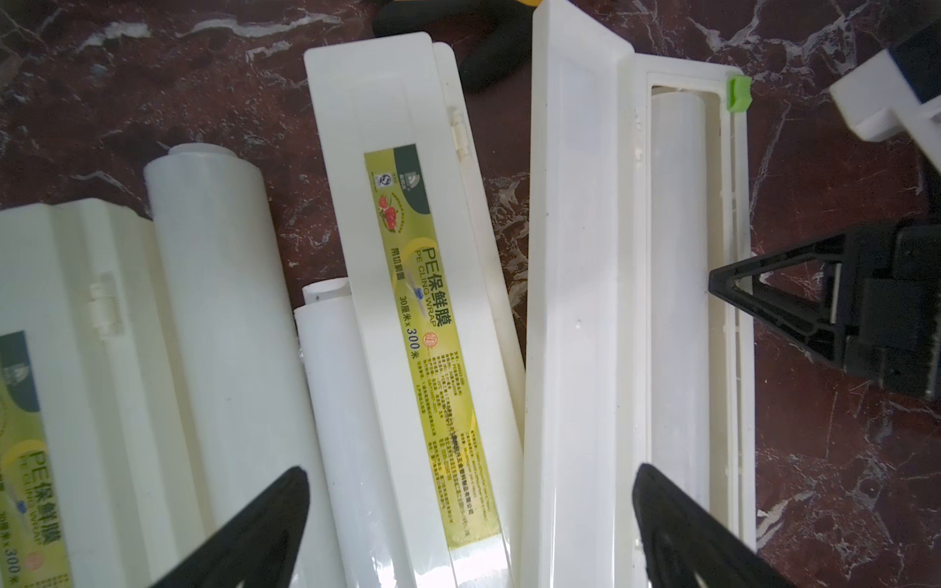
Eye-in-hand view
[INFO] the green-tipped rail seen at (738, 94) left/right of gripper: right
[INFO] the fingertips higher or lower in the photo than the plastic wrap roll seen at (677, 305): lower
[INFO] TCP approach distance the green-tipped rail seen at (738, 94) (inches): 8
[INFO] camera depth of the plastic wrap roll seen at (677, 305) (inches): 9
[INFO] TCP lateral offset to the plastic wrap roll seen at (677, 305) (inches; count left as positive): -6
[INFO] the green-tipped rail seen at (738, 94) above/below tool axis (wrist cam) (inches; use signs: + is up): 4
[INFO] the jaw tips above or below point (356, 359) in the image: below
